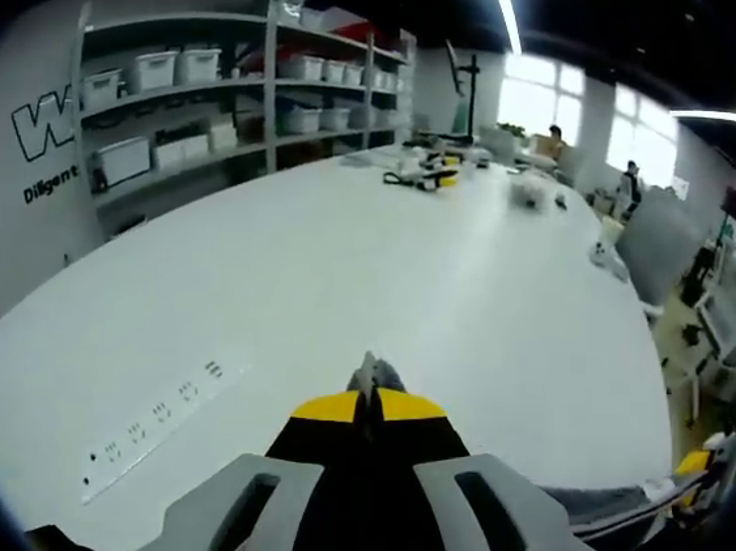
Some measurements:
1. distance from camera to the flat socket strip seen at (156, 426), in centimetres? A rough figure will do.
roughly 19 cm
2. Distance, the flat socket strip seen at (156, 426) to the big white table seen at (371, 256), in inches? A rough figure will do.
roughly 16 in
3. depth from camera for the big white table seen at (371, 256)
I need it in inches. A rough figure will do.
roughly 19 in
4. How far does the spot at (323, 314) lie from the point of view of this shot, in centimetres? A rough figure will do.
roughly 35 cm
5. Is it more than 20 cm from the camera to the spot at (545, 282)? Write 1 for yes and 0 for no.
1
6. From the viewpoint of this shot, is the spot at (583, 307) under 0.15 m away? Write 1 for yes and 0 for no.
0
